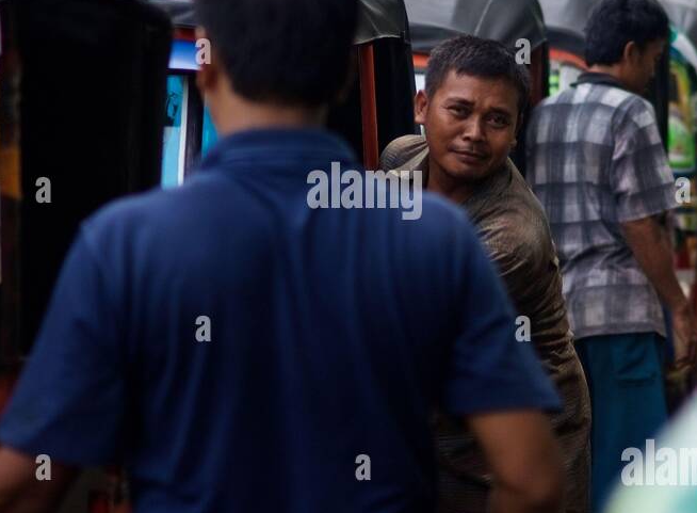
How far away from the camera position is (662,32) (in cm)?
699

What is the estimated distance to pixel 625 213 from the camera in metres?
6.62

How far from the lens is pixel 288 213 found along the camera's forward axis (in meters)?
2.74

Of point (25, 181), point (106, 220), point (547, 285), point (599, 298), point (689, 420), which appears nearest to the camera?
point (689, 420)

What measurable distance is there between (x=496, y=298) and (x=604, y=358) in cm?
385

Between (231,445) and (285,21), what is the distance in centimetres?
50

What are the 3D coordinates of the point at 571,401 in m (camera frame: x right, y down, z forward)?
(0.51, 0.33, 5.36)

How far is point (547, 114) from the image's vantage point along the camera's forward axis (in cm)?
678

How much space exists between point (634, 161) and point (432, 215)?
3.84 m

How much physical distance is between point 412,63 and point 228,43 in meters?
4.69

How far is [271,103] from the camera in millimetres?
2808

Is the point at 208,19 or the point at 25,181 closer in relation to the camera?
the point at 208,19

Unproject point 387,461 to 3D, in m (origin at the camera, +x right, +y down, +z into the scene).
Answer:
(0.05, 0.24, 2.80)

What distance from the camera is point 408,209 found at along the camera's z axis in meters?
2.85

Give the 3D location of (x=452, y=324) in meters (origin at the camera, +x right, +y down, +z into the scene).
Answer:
(0.12, 0.08, 2.83)

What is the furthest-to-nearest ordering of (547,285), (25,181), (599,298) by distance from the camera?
(599,298) → (547,285) → (25,181)

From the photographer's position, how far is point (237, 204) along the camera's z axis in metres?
2.73

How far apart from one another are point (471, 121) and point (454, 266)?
2.28 metres

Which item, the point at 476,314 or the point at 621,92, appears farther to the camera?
the point at 621,92

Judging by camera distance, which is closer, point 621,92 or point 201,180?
point 201,180

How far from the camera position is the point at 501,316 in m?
2.86

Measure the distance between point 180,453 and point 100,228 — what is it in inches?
10.9

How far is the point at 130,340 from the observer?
2.70 meters
